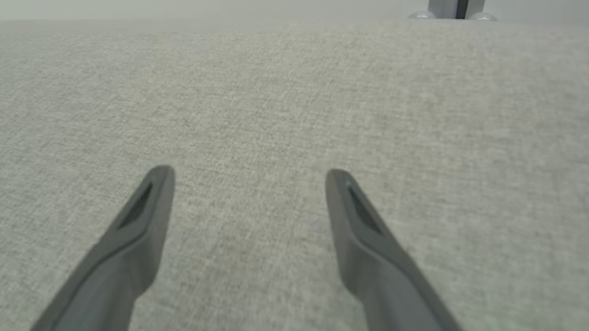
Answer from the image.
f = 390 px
Depth of point (327,87) from the viewer?
(A) 10.8 centimeters
(B) 31.2 centimeters
(C) 18.3 centimeters
(D) 53.1 centimeters
=> C
State how much farther from the camera point (125,31) is than point (333,280).
(A) 10.9 centimeters
(B) 31.4 centimeters
(C) 53.5 centimeters
(D) 18.5 centimeters
=> D
Distance of point (420,259) from the lens?
(A) 5.5 centimeters
(B) 45.5 centimeters
(C) 11.1 centimeters
(D) 22.4 centimeters
=> C
Compute the depth of point (139,112) in camera coordinates.
(A) 18.1 centimeters
(B) 27.3 centimeters
(C) 12.0 centimeters
=> A
Quick one: depth of point (45,75)?
(A) 23.0 centimeters
(B) 42.5 centimeters
=> A
Report the depth value at point (528,27).
(A) 5.0 centimeters
(B) 22.3 centimeters
(C) 10.5 centimeters
(D) 2.3 centimeters
=> B
